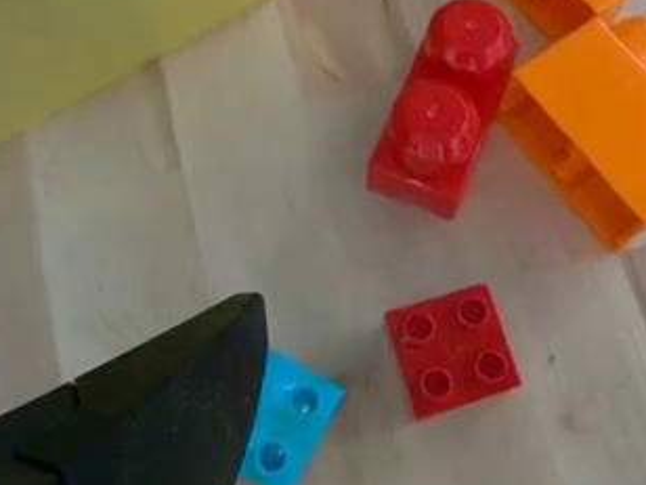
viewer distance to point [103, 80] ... 9.5 in
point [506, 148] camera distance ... 9.0 in
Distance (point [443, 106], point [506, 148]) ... 1.8 in
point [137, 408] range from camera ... 2.9 in
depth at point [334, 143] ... 9.2 in
